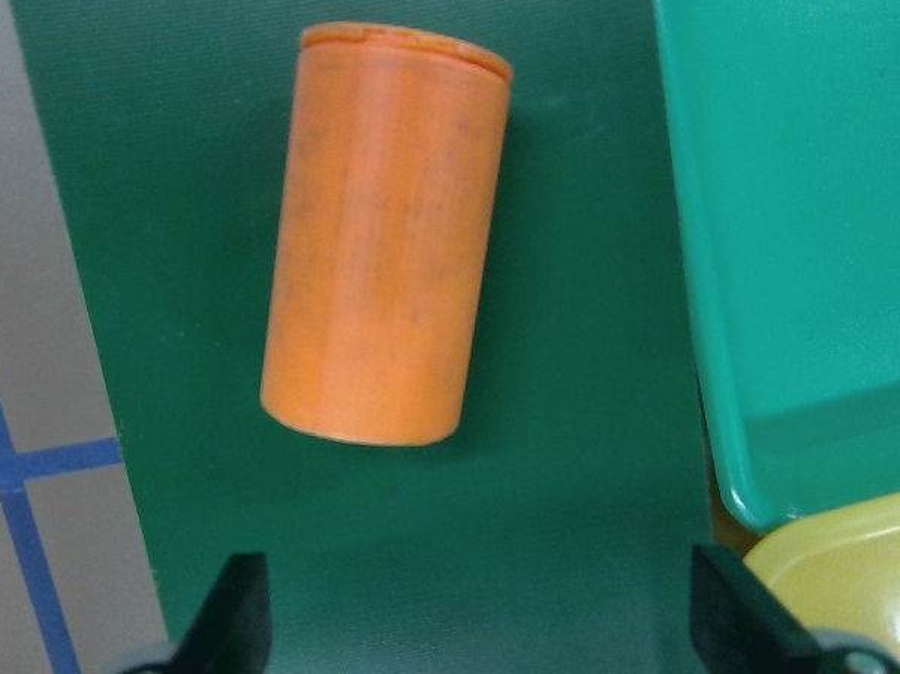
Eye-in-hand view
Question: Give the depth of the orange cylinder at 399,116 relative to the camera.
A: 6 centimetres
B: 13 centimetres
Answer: B

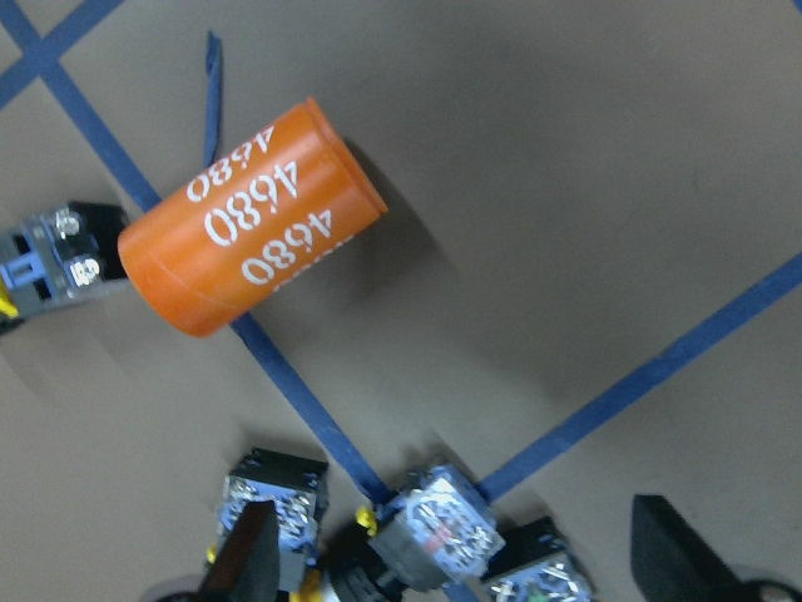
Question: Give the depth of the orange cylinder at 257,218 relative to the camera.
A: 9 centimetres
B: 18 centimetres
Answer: B

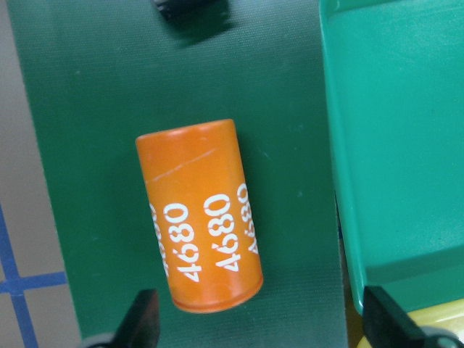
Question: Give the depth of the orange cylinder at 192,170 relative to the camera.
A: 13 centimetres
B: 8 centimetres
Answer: A

